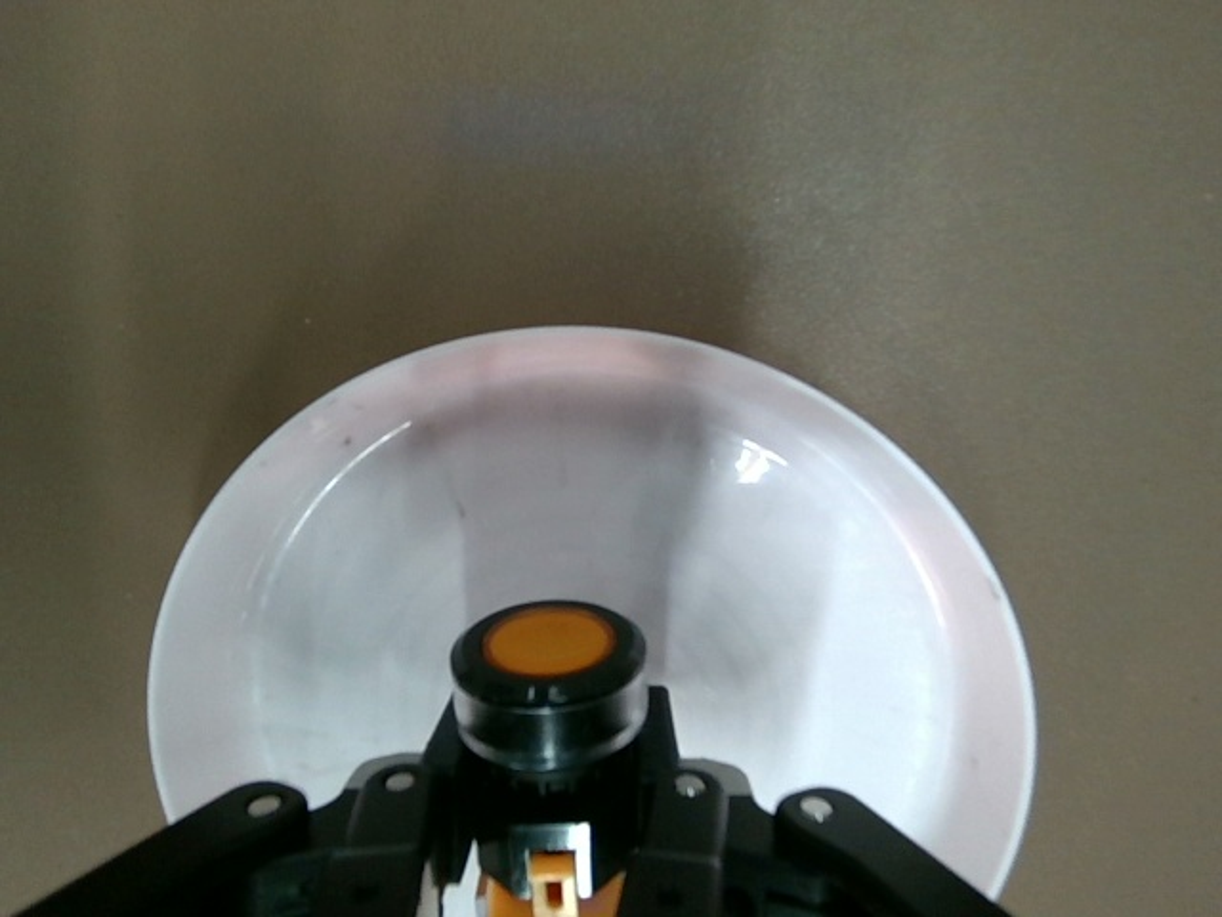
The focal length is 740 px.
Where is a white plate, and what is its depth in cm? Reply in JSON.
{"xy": [655, 478], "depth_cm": 15.5}
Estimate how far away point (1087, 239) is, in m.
0.144
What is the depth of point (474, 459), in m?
0.156
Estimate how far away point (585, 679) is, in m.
0.134
